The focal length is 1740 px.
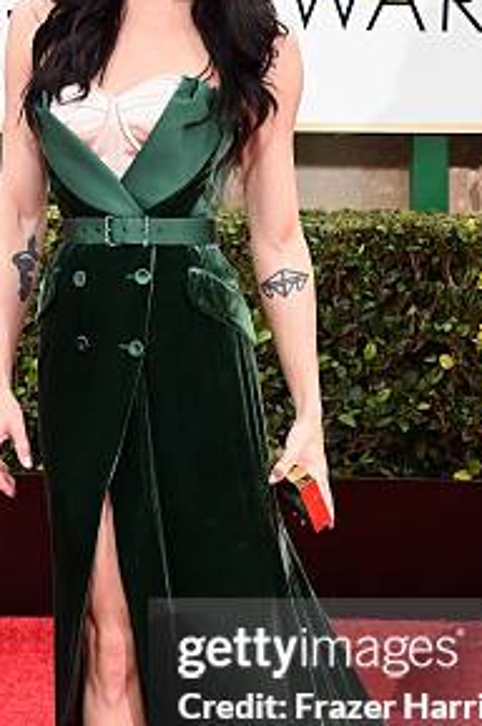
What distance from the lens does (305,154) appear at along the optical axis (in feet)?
18.9

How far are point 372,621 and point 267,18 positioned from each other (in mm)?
2713

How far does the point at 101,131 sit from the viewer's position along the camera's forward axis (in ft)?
7.93

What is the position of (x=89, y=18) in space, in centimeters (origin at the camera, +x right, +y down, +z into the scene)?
(-21, -48, 244)

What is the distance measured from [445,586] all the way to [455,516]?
210 mm

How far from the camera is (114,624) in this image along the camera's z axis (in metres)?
2.46

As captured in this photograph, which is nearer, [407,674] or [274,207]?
[274,207]

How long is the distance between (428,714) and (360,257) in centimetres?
143

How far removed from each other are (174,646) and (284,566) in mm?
207

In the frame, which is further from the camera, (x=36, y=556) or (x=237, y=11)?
(x=36, y=556)

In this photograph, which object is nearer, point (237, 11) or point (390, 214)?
point (237, 11)

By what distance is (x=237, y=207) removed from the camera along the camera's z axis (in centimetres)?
528

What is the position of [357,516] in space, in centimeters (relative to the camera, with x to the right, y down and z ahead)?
(33, 44, 494)

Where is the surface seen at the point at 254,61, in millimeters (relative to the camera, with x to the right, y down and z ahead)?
(19, -421, 2454)

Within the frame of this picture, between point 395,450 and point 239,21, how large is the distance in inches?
106

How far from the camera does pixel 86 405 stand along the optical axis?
8.03 ft

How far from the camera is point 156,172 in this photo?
2423 mm

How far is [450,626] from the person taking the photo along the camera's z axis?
16.0 feet

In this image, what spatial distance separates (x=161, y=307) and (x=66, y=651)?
0.51m

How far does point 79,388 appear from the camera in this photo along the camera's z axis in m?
2.45

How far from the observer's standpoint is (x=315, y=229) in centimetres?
489
